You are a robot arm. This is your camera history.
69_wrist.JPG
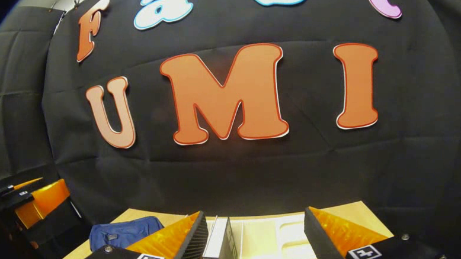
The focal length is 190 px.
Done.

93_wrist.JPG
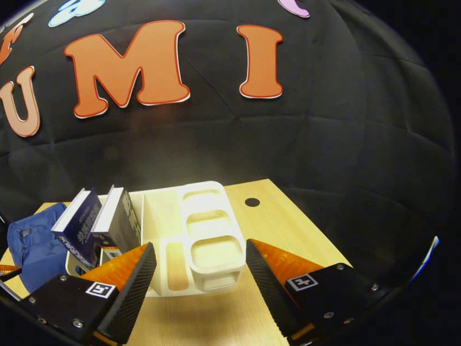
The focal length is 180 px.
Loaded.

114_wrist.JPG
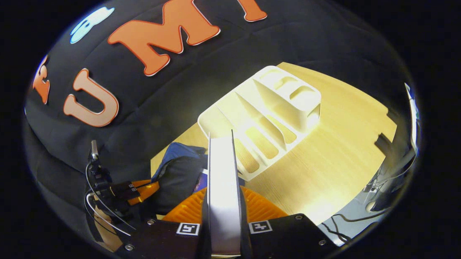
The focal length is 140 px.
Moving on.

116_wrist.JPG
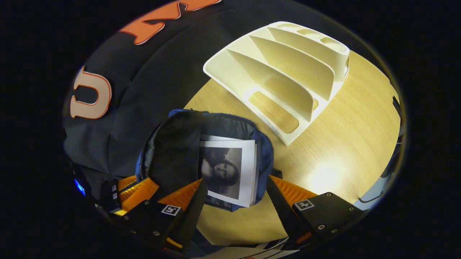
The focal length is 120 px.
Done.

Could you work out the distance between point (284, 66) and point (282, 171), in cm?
32.5
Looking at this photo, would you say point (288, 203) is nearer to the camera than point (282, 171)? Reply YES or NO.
YES
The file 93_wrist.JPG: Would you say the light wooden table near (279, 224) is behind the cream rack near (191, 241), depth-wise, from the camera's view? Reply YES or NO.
YES
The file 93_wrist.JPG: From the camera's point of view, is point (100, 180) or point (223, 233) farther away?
point (100, 180)
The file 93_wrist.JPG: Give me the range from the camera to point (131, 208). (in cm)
33.0
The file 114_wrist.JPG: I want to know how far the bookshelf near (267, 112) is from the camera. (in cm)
54.6
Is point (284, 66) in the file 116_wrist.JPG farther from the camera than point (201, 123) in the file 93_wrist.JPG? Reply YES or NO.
NO
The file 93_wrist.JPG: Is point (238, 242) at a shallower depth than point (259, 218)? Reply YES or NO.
YES
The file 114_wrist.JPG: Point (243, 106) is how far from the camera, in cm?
50.6
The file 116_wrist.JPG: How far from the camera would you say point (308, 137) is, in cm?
23.6
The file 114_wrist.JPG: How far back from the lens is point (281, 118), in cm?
48.8
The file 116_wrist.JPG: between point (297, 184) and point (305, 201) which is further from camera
point (297, 184)
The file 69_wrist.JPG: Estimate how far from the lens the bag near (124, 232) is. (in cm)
48.3
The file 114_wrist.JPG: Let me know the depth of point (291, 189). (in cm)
33.1
